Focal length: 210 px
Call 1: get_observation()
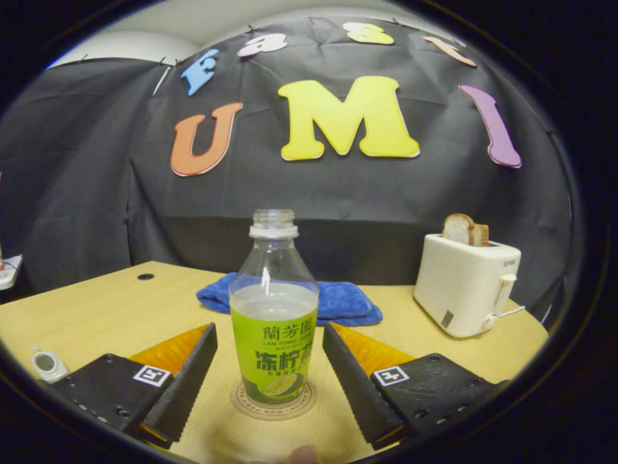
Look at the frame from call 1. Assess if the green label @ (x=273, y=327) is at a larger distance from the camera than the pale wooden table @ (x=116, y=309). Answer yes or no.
No
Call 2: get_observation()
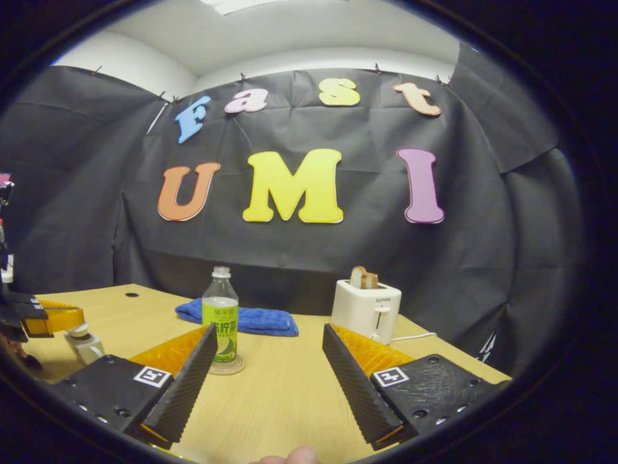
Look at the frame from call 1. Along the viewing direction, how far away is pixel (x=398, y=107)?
Somewhere near 424 mm.
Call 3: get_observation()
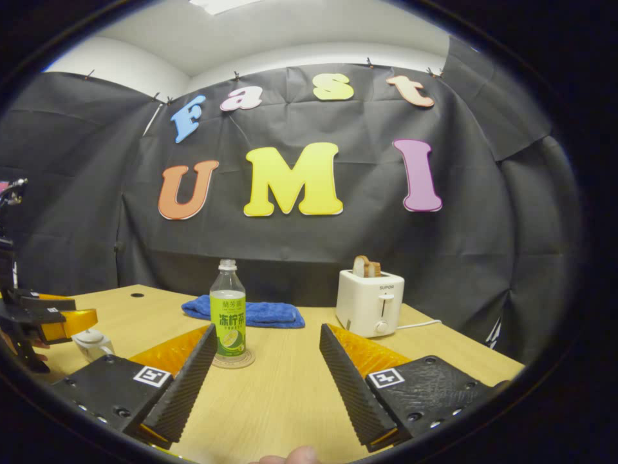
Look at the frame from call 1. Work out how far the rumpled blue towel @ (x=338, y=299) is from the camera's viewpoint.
374 mm, roughly.
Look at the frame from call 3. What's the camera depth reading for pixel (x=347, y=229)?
I'd estimate 673 mm.
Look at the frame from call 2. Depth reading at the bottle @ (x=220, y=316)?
The depth is 280 mm.
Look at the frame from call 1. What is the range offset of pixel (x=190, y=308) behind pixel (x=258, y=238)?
Around 208 mm, I think.
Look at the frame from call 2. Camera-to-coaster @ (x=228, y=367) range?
Estimated at 277 mm.
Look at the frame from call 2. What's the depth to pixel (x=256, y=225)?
It's 716 mm away.
